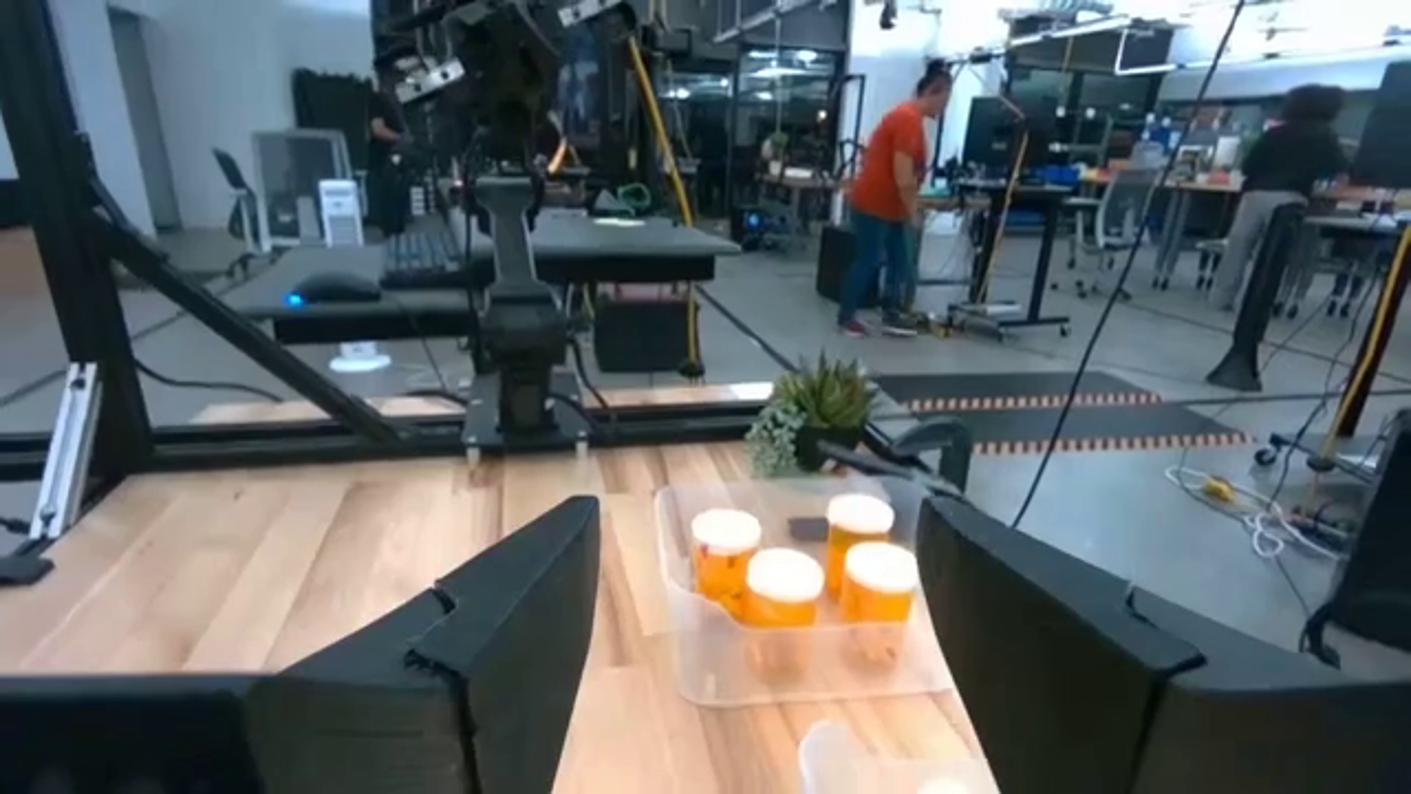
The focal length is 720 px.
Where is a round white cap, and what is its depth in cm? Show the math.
Pixel: (860, 510)
Edge pixels: (827, 513), (894, 513)
Size in the image = 894 − 827 = 67 px
Actual size ≈ 4.7 cm
Distance from the camera = focal length × actual size ÷ size in the image = 720 × 4.7 ÷ 67 = 50.5 cm
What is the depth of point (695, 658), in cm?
40.1
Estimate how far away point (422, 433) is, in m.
0.722
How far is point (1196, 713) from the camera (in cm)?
5.6
